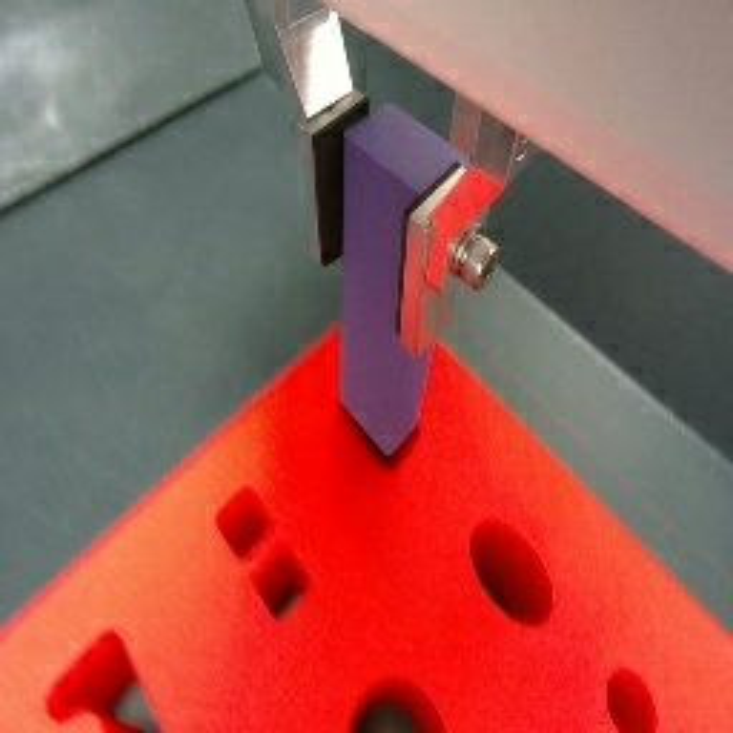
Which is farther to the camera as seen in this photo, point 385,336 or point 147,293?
point 147,293

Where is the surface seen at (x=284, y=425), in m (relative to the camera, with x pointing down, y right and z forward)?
(0.021, -0.034, 0.210)

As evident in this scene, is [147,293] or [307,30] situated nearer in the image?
[307,30]

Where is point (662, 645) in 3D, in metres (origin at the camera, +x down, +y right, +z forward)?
(0.082, 0.120, 0.174)

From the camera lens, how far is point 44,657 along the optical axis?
0.534 feet

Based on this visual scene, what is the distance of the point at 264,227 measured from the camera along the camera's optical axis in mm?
344

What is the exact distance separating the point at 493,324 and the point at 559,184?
0.262 ft

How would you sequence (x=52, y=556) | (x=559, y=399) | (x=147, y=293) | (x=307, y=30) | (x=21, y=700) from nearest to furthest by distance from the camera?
(x=307, y=30)
(x=21, y=700)
(x=52, y=556)
(x=559, y=399)
(x=147, y=293)

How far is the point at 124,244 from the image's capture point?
33.0 centimetres

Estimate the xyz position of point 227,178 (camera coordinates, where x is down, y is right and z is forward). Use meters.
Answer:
(-0.116, -0.108, 0.369)

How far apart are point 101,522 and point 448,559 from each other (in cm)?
18.2

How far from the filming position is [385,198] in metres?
0.133

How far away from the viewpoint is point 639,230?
26.5cm

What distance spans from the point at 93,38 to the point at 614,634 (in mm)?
468

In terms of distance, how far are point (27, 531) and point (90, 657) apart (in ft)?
0.327

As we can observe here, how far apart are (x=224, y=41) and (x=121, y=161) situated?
0.445 ft

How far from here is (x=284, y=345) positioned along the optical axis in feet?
0.965

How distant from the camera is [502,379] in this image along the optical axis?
289mm

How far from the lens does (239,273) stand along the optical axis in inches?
12.66

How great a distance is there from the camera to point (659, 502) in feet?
0.836

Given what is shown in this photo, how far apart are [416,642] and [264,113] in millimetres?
370

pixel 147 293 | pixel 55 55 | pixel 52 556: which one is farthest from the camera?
pixel 55 55

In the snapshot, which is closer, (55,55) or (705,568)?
(705,568)
